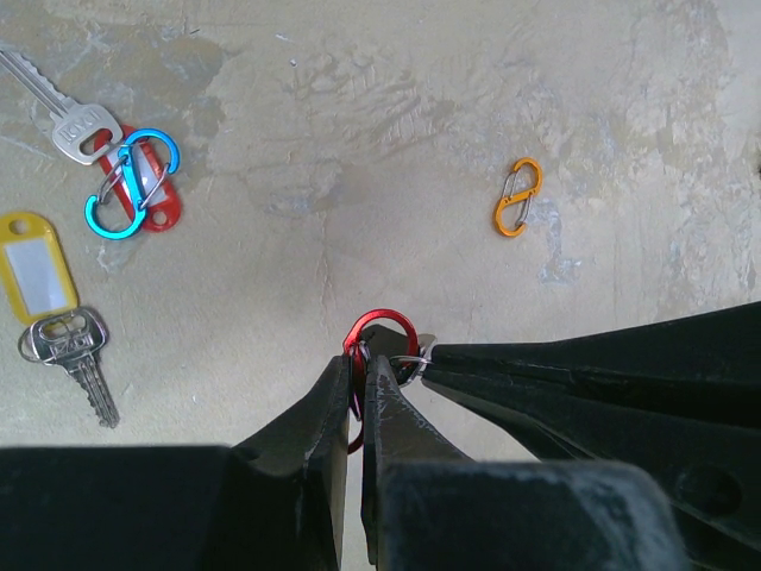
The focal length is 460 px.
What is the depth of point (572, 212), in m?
0.30
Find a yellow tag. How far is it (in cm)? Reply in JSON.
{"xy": [36, 276], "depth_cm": 18.7}
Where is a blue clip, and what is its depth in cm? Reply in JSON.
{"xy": [127, 161], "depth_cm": 19.6}
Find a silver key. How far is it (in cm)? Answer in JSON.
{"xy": [77, 121], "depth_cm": 19.3}
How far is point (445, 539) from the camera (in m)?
0.03
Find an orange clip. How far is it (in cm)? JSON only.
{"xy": [524, 196], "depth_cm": 28.3}
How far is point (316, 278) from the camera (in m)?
0.24
